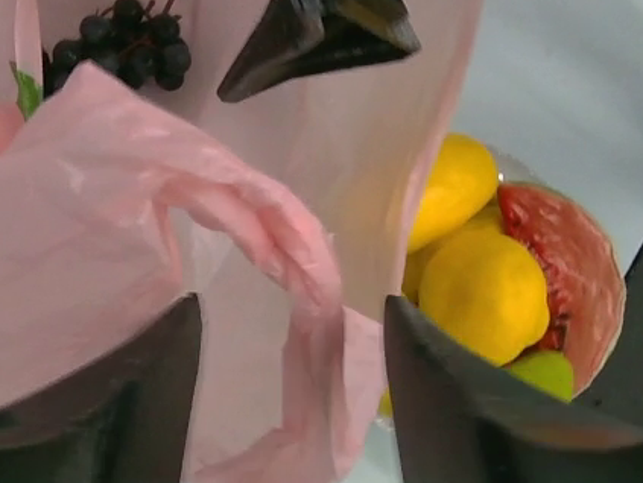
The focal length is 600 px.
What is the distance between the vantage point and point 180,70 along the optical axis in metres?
0.362

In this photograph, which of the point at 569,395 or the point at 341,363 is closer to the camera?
the point at 341,363

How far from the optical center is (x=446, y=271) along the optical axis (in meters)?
0.340

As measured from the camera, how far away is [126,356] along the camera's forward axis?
0.337ft

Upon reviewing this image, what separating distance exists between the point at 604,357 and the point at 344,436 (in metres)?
0.294

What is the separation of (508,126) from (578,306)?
0.523 ft

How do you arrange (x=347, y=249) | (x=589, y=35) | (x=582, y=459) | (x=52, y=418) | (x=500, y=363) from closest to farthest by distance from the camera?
(x=582, y=459), (x=52, y=418), (x=347, y=249), (x=500, y=363), (x=589, y=35)

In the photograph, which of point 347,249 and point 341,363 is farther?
point 347,249

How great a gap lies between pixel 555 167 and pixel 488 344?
0.709 ft

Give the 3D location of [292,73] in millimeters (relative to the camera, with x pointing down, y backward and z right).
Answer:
(-65, -229, -11)

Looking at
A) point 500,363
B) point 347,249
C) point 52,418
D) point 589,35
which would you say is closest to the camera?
point 52,418

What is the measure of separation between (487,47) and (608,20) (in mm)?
129

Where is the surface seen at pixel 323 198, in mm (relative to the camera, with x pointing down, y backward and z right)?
(-23, -315, 0)

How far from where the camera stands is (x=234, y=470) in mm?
170

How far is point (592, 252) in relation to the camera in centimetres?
38.5

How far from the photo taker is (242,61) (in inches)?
8.57

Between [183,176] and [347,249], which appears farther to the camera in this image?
[347,249]

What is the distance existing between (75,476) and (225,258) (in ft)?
1.046

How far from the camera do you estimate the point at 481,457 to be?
0.232 ft

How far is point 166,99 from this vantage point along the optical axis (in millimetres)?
381

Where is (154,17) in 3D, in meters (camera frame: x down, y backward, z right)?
(-0.139, -0.363, -0.104)

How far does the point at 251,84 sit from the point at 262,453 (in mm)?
135

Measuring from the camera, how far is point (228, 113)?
38.3cm
